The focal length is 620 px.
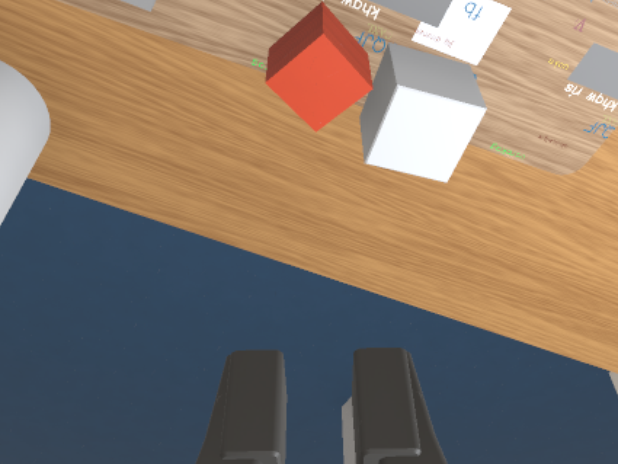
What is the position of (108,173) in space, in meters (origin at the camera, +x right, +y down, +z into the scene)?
(-0.132, -0.038, 0.410)

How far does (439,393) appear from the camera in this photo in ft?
5.819

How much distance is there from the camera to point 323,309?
1.526 meters

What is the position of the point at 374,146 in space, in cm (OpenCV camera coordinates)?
(3.6, -4.6, 33.4)

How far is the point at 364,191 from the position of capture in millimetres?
418

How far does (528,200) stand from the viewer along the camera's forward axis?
1.387 ft

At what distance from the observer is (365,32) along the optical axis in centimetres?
34.4

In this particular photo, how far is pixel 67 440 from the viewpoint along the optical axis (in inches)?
76.82

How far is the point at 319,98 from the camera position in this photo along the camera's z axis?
327mm

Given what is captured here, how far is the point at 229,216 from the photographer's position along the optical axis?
1.422 ft
